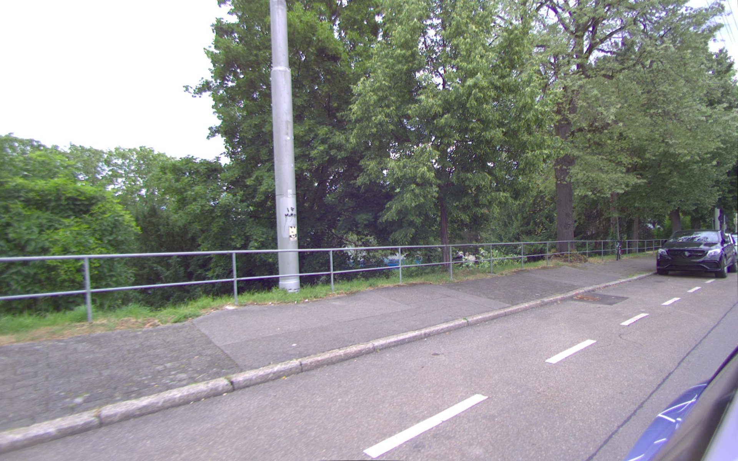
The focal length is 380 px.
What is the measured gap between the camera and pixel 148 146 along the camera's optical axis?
4228 centimetres

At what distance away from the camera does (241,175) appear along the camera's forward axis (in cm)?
1267

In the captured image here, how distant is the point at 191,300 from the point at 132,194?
97.5 feet

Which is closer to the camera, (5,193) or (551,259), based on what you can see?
(5,193)

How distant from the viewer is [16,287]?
19.6 feet

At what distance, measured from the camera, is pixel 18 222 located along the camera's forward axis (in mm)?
6208

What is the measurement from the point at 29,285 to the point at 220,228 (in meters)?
7.11

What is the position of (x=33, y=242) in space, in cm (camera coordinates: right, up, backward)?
(-531, -25, -613)

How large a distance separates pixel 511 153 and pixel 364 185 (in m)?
4.07

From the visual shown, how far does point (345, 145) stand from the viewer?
10633 millimetres

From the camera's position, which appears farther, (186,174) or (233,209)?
(186,174)

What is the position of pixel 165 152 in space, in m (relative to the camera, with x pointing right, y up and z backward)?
(-24.64, 8.74, -47.30)

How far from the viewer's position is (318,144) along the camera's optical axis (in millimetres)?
10723

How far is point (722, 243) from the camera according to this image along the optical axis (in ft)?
43.3

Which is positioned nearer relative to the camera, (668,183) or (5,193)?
(5,193)

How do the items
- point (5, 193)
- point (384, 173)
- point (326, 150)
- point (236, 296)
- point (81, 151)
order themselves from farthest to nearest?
point (81, 151)
point (236, 296)
point (326, 150)
point (384, 173)
point (5, 193)

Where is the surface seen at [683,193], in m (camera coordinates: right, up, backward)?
(17.15, 1.72, -20.52)

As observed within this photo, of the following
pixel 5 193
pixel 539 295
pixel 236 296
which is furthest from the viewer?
pixel 236 296

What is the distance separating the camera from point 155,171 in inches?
503

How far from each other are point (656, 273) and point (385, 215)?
11.6 metres

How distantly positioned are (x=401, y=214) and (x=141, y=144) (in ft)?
141

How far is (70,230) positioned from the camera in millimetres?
6363

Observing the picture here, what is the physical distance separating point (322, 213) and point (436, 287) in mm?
5653
